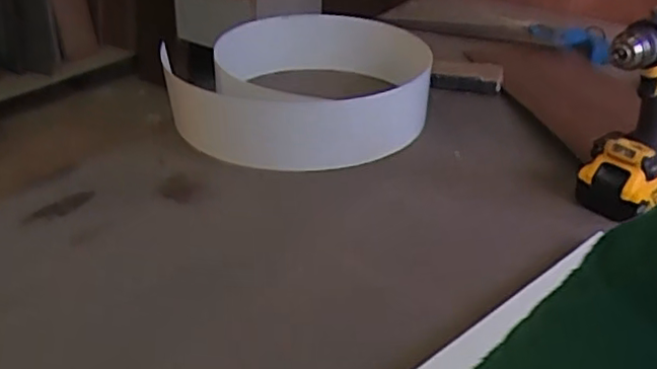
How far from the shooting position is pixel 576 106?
3.927 ft

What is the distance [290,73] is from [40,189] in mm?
493

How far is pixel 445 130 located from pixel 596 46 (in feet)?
1.399

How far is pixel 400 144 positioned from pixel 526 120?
0.245m

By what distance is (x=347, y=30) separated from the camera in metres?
1.103

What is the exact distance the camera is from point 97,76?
8.778 ft

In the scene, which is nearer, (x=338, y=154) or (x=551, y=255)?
(x=551, y=255)

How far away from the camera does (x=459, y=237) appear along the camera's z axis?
2.485 feet

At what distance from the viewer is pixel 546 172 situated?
2.993ft

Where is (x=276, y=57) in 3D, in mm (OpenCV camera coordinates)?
(-89, -217, 1111)

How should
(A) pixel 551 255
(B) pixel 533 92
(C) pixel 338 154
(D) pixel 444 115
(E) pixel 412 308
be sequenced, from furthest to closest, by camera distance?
(B) pixel 533 92 > (D) pixel 444 115 > (C) pixel 338 154 > (A) pixel 551 255 > (E) pixel 412 308

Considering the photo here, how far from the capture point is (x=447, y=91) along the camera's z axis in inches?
42.69

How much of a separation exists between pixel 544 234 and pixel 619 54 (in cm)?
22.4

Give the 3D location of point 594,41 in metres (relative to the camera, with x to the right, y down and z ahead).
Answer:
(0.497, -0.268, 1.222)

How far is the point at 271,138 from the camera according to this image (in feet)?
2.929

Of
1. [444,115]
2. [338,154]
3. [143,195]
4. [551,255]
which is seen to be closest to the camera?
[551,255]

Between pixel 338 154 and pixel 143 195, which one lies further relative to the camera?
pixel 338 154

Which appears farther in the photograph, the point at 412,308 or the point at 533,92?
the point at 533,92

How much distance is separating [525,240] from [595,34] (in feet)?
2.128

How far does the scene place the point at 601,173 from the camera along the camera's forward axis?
785 mm

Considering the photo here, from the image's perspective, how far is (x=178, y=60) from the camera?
2329 mm

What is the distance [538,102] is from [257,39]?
523mm

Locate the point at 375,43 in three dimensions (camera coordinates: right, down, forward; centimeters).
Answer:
(8.1, -24.2, 111.5)
